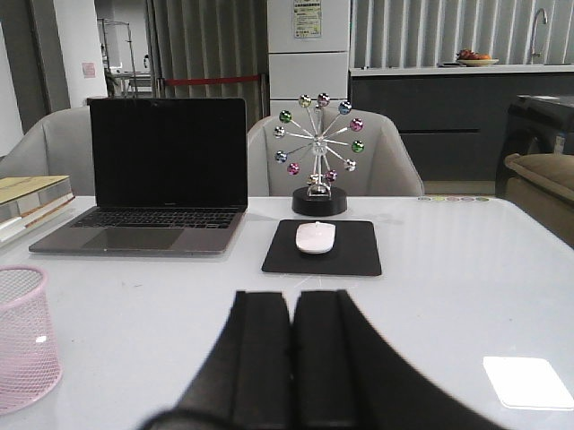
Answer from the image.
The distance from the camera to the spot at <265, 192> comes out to 43.2 inches.
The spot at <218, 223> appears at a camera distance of 30.4 inches.
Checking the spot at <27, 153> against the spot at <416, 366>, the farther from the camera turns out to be the spot at <27, 153>.
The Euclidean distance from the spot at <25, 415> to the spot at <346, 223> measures 21.5 inches.
